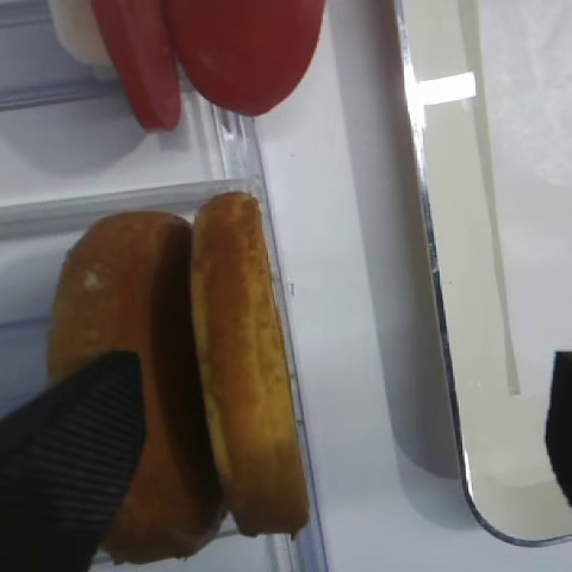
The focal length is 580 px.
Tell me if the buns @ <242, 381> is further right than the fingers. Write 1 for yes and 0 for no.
0
